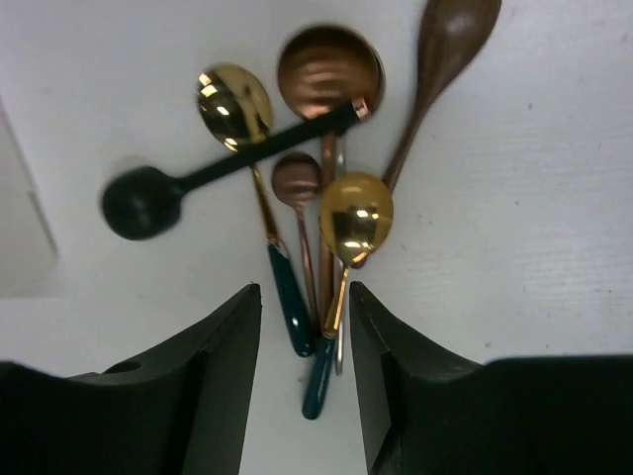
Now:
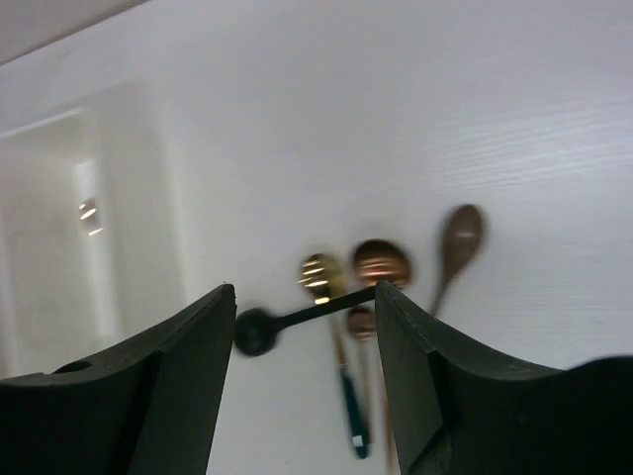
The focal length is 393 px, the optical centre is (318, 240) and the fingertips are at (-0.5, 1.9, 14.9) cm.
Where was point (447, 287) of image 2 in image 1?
[423, 116]
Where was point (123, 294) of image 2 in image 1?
out of view
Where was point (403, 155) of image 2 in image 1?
out of view
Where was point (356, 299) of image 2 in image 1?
[290, 140]
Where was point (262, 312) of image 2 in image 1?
[151, 173]
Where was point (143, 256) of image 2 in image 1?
out of view
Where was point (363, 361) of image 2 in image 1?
[302, 235]
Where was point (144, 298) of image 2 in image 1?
out of view
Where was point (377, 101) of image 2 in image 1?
out of view
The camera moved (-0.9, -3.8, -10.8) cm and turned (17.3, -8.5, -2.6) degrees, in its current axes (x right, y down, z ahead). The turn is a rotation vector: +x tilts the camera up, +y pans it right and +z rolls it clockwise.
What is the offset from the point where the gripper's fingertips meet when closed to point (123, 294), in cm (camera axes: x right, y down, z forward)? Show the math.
Same point in image 1: out of view, so can't triangulate
Estimated depth ≈ 32.8 cm
Right of the camera ≈ -16.5 cm
Down from the camera ≈ 4.6 cm
From the fingertips = (right, down, depth) - fingertips = (-16.5, 4.6, 32.8) - (-0.5, 1.9, 14.9) = (-16.0, 2.7, 17.9) cm
If I closed now, would that point be between the fingertips? no
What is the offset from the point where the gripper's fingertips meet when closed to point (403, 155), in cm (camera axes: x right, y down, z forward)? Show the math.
Same point in image 1: out of view, so can't triangulate
Estimated depth ≈ 31.5 cm
Right of the camera = (x - centre x) × depth / focal length = (403 - 318) × 31.5 / 393 = 6.8 cm
Down from the camera = (y - centre y) × depth / focal length = (155 - 240) × 31.5 / 393 = -6.8 cm
From the fingertips = (right, down, depth) - fingertips = (6.8, -6.8, 31.5) - (-0.5, 1.9, 14.9) = (7.3, -8.7, 16.6) cm
If I closed now, would that point be between the fingertips? no
